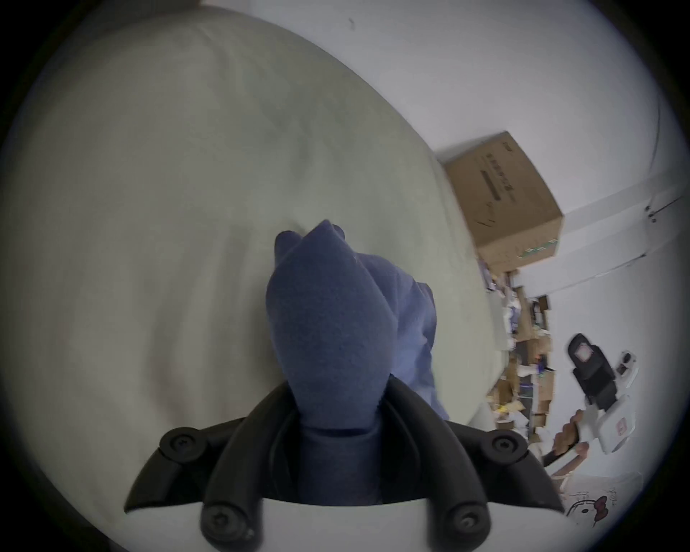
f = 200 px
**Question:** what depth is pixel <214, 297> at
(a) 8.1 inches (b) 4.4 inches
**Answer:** b

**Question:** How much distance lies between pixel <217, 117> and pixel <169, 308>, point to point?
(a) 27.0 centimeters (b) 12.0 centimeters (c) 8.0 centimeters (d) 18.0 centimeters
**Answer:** d

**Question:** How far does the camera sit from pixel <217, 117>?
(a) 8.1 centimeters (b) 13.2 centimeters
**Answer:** b

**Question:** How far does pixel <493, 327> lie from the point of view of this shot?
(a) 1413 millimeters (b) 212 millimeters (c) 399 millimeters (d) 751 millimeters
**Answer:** d

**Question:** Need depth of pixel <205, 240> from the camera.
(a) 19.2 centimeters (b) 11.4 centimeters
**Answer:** b

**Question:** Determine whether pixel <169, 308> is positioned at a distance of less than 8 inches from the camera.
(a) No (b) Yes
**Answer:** b

